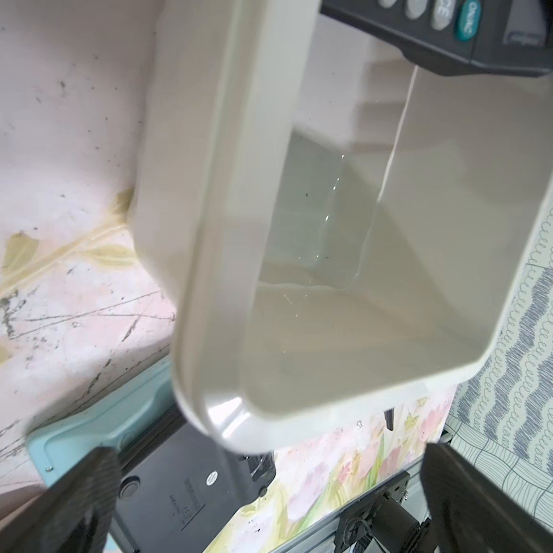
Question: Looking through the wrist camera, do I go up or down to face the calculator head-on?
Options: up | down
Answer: up

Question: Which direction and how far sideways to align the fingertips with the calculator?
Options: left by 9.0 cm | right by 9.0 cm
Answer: right by 9.0 cm

